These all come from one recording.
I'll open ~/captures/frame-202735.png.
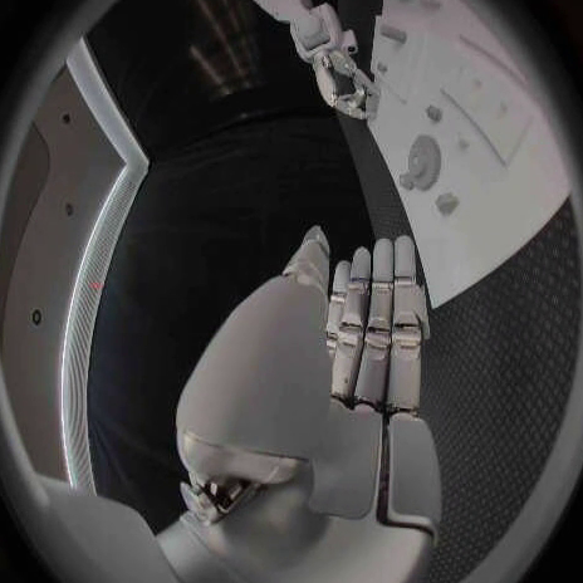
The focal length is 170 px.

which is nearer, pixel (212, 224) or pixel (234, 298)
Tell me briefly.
Looks like pixel (234, 298).
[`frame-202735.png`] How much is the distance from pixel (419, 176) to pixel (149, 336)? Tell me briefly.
Roughly 1098 mm.
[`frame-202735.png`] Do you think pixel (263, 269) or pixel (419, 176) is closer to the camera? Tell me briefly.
The nearer one is pixel (419, 176).
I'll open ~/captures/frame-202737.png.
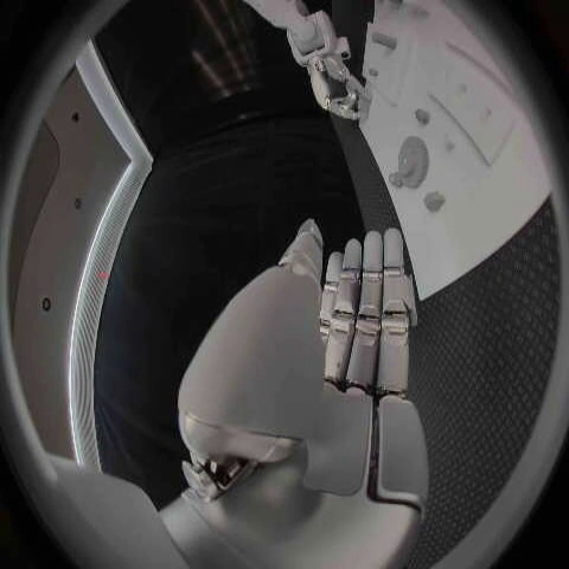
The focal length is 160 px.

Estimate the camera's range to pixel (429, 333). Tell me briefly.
I'd say 176 mm.
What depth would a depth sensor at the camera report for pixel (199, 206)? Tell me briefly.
That's 932 mm.
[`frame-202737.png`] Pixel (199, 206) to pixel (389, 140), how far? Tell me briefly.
approx 1070 mm
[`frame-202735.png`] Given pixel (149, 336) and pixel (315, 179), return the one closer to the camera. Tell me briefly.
Pixel (149, 336).
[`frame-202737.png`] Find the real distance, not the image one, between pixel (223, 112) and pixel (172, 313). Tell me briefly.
That's roughly 1394 mm.
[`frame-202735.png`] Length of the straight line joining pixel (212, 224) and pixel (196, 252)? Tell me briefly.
Around 164 mm, point to point.
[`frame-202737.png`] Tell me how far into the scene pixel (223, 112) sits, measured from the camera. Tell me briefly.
Its depth is about 1054 mm.
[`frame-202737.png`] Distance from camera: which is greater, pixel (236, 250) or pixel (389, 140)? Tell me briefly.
That would be pixel (236, 250).
